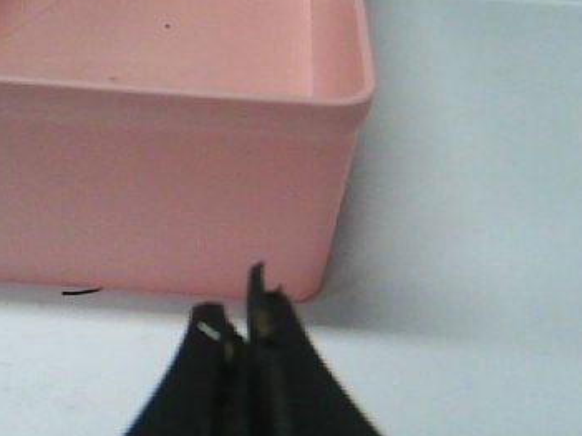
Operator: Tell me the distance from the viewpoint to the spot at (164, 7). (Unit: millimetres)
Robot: 504 millimetres
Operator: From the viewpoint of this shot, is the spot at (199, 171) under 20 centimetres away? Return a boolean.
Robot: False
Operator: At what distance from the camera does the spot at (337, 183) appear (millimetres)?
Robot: 279 millimetres
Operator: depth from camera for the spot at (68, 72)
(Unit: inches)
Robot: 17.2 inches
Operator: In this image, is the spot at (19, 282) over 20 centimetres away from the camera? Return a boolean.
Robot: True
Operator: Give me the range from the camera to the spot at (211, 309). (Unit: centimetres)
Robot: 10.4 centimetres
